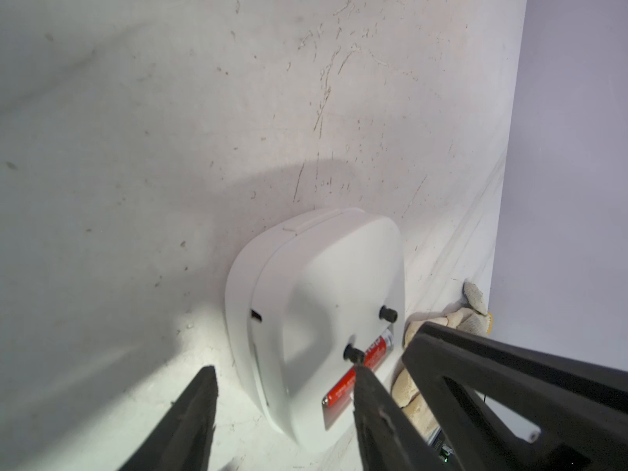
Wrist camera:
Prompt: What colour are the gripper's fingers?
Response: Black

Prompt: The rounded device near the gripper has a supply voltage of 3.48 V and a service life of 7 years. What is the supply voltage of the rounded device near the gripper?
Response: 3.48 V

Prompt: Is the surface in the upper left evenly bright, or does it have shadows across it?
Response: It has shadows across it

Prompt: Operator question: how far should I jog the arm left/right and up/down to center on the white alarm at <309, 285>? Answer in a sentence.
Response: Lining the jaws up with the white alarm at <309, 285> requires a translation of 0.7 cm right and 3.0 cm up.

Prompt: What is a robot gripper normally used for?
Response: Grasping and holding objects

